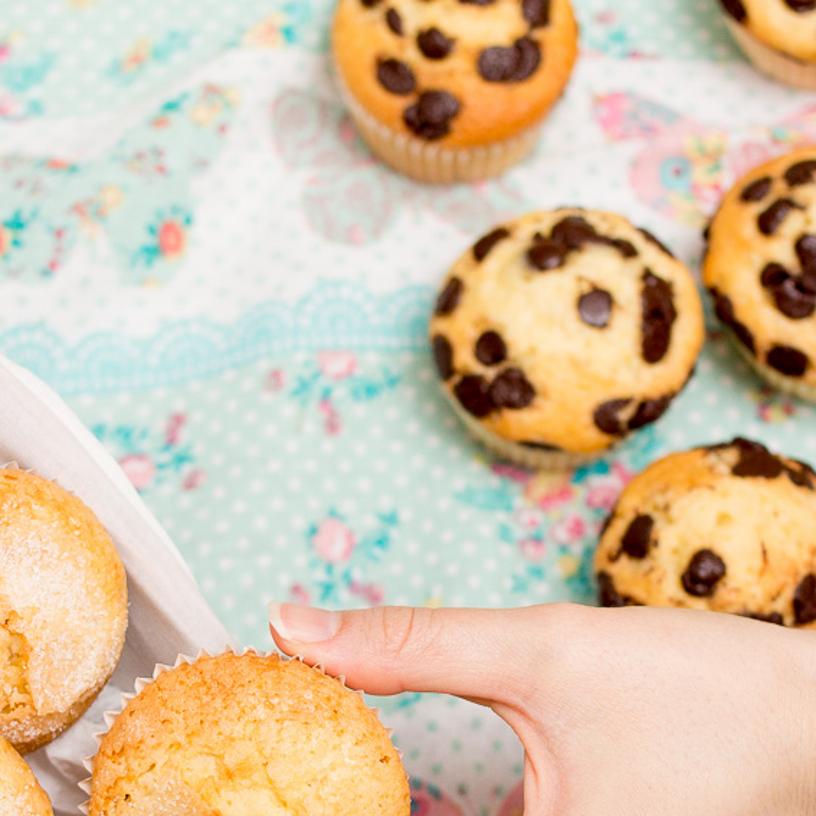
Q1. real length of the chocolate chip located at (656, 317)? Tell me briefly.
A1. Somewhere around 0.9 inches.

Q2. need width of the chocolate chip muffin located at (566, 336)
Tell me briefly.
A2. Probably around 2.5 inches.

Q3. Measure the width of the chocolate chip located at (656, 317) from the image. Tell me briefly.
A3. I'd put it at 0.3 inches.

Q4. Who is nearer to the camera, the baked golden crust located at (249, 813) or the chocolate chip located at (656, 317)? Tell me briefly.
A4. That would be the baked golden crust.

Q5. Give the depth of the chocolate chip muffin located at (566, 336) relative to the camera. Tell me briefly.
A5. Depth: 16.8 inches.

